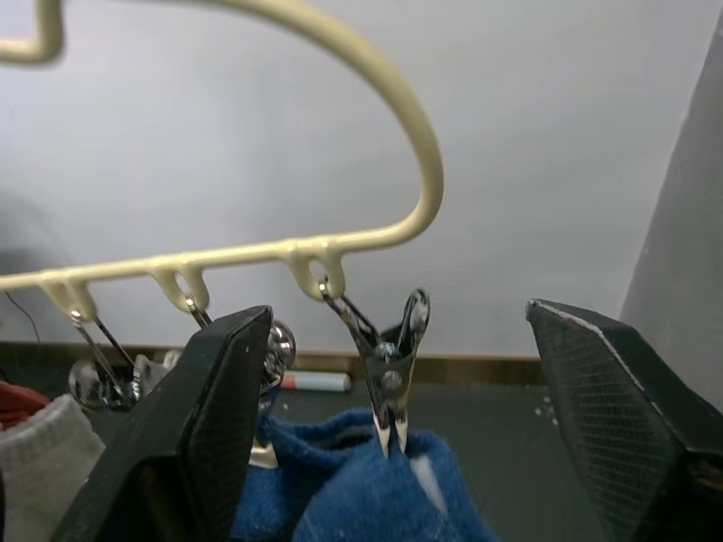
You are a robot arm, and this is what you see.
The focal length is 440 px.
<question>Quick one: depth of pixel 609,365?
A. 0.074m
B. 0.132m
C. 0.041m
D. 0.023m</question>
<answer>A</answer>
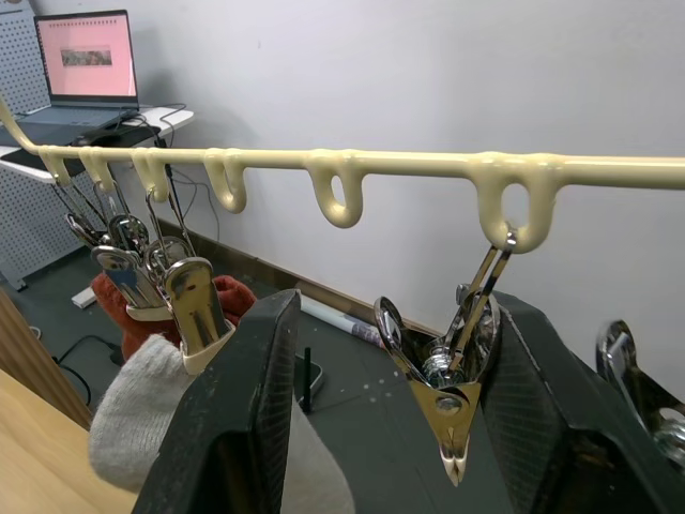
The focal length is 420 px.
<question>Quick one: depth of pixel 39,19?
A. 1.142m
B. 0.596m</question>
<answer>A</answer>
